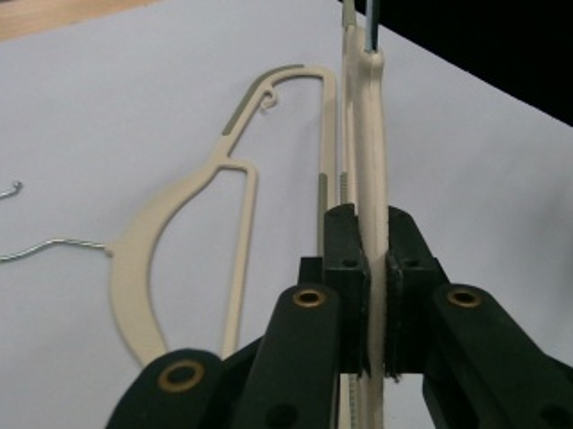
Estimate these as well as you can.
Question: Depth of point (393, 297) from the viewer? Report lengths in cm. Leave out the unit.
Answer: 8.1

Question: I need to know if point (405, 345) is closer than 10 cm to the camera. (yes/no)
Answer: Yes

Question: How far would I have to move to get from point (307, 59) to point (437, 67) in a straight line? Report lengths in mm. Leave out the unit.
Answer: 140

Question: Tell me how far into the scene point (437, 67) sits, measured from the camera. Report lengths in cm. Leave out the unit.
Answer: 39.1

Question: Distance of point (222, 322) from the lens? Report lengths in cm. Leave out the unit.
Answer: 20.5

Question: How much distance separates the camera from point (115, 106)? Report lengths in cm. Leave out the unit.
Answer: 29.6

